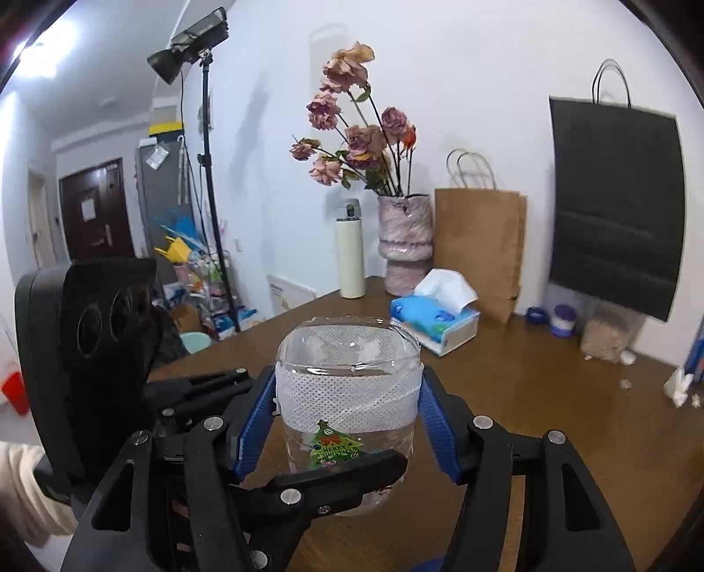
(1) What is the distance between the spot at pixel column 201, row 235 and the spot at pixel column 525, row 295, measured point to point? Measure in metres. Digits only.
Solution: 2.34
(2) What is the distance between the spot at pixel column 341, row 337 and the spot at pixel column 191, row 215, measured point to point? Measure in metres. Digits only.
Solution: 2.77
(3) What is the distance between the spot at pixel column 236, row 191 and the spot at pixel column 219, row 166, measured point to point? Measure in metres. Digits only.
Solution: 0.34
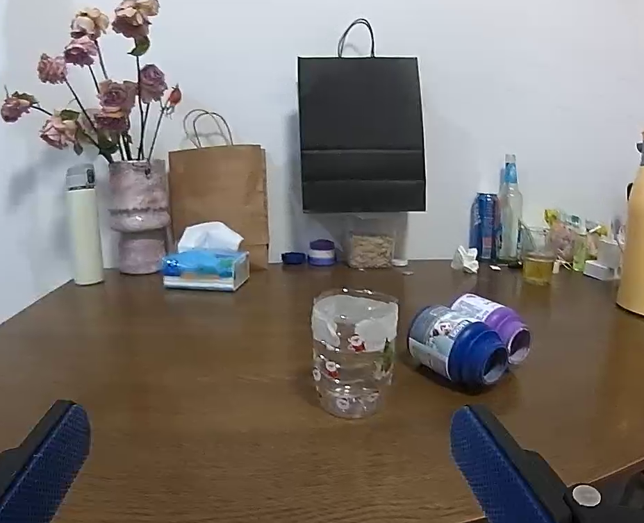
(4) What is the distance between the spot at pixel column 256, row 100 and the spot at pixel column 496, row 181, measured point to point? Measure in metres. Digits only.
Solution: 0.62
(5) What is the distance between the spot at pixel column 292, row 280 and the spot at pixel column 220, row 355, measured point to point? Measure in metres. Digits only.
Solution: 0.36
(6) What is the distance between the spot at pixel column 524, row 428 and the spot at pixel column 187, row 392, measured point to point? Measure in metres. Digits only.
Solution: 0.30
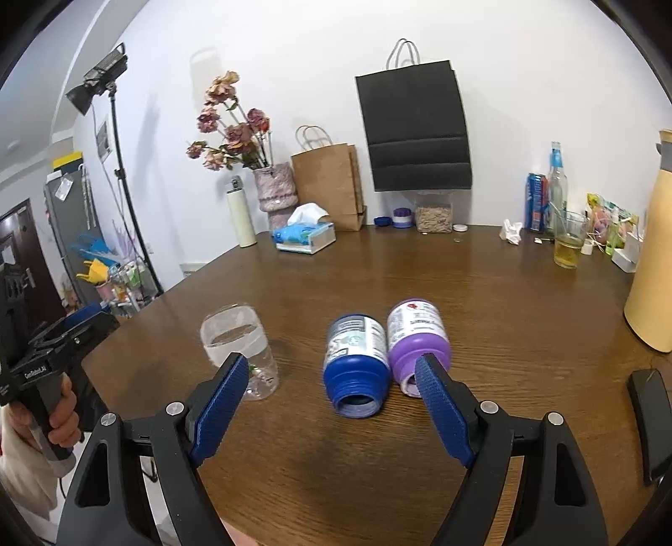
(7) What is the distance between the spot at pixel column 344, row 335 and the spot at pixel column 381, row 360, measured point to point? Measure in metres. Digits only.
Solution: 0.05
(8) What is the distance between the spot at pixel column 276, row 424 and the spot at pixel column 377, row 339, measured point to point? Measure in metres. Digits only.
Solution: 0.14
(9) What is the distance between the spot at pixel column 521, row 363 and the spot at pixel column 390, row 374, measured point to point? Measure in metres. Digits only.
Solution: 0.16
